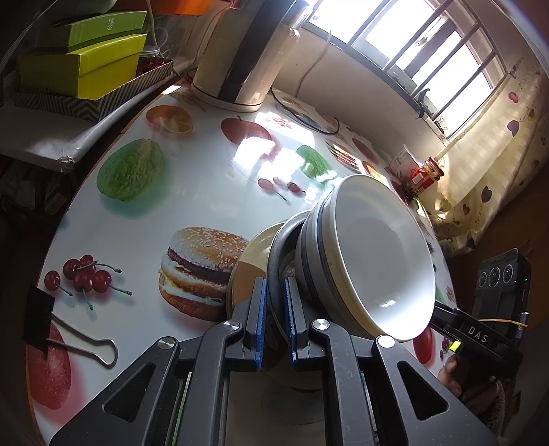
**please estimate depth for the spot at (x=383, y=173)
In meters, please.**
about 0.503 m

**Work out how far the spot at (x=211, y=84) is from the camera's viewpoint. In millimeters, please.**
about 273 mm

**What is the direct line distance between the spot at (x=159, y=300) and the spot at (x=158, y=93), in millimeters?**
about 375 mm

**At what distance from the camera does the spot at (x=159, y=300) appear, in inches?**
about 5.5 in

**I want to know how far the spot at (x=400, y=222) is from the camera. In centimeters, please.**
about 14.9 cm

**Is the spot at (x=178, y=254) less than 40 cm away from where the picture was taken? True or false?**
true

